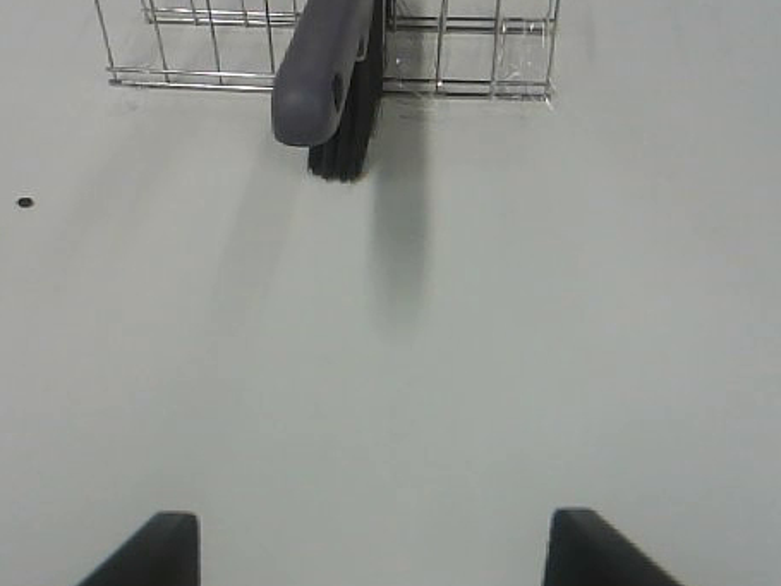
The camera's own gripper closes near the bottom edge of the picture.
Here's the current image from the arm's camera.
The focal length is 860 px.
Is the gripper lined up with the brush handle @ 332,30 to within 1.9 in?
No.
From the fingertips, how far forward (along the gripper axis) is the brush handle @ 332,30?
29.4 cm.
